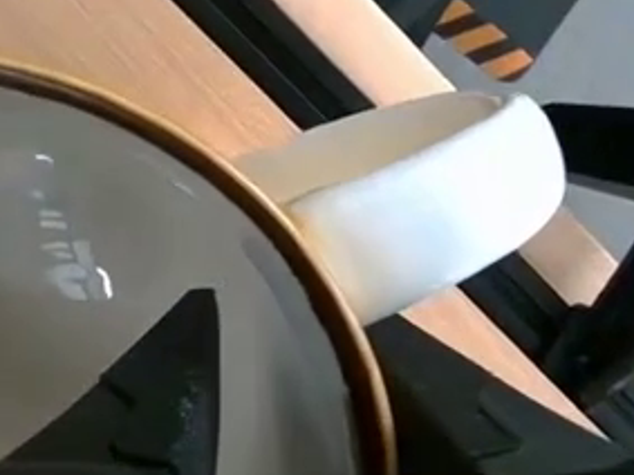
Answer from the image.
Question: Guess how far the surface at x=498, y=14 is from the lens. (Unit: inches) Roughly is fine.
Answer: 42 inches.

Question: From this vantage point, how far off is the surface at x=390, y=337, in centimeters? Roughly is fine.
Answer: It's about 9 centimeters away.

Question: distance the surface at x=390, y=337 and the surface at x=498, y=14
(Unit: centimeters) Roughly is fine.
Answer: Best guess: 105 centimeters.

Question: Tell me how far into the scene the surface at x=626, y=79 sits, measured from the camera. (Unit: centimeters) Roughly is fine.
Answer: Approximately 114 centimeters.

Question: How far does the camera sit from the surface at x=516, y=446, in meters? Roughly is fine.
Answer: It's about 0.07 meters away.

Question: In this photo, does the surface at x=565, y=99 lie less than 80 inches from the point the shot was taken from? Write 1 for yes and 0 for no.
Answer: 1

